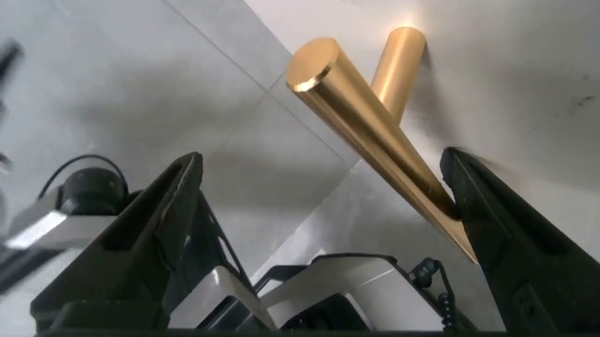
- Which is nearer to us in this shot, the spot at [459, 298] or the spot at [240, 244]?
- The spot at [459, 298].
- Which is nearer to us in this shot, the spot at [36, 43] or the spot at [147, 98]?
- The spot at [36, 43].
- Which is nearer to us in this shot, the spot at [324, 239] or the spot at [253, 131]?
- The spot at [253, 131].
- how far away is the spot at [139, 25] from the camera in this shot
- 48.4 cm.
- Checking: how far is the spot at [253, 131] from the spot at [139, 25]?
- 28.4 cm.
- Please determine how far apart the spot at [147, 98] and the spot at [324, 239] are.
- 59.2 cm.
